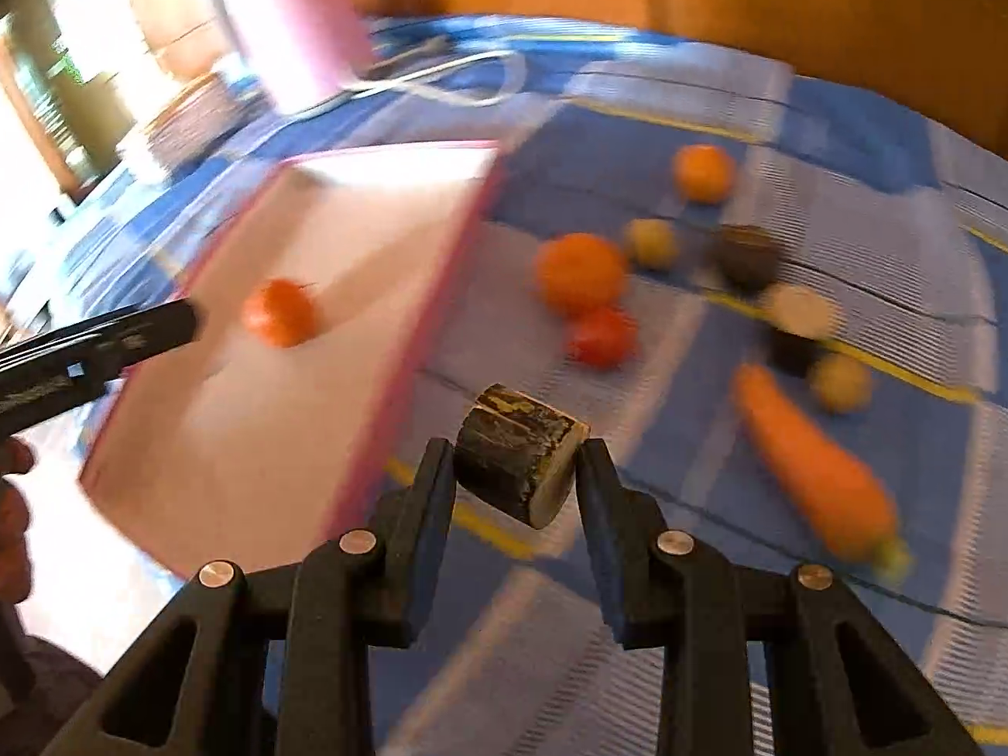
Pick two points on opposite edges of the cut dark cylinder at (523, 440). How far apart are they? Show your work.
True span ≈ 2.8 cm
Endpoints: (492, 505), (542, 404)
Apparent span = √((542 - 492)² + (505 - 404)²) = 113 px
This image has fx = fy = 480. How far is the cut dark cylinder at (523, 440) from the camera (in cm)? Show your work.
Distance from the camera = focal length × true span / apparent span = 480 × 2.8 / 113 = 11.9 cm
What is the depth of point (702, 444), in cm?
18.6
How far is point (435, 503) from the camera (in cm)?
9.3
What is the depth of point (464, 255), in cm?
26.7
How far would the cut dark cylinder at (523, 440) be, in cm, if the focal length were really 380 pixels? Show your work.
Distance from the camera = focal length × true span / apparent span = 380 × 2.8 / 113 = 9.4 cm
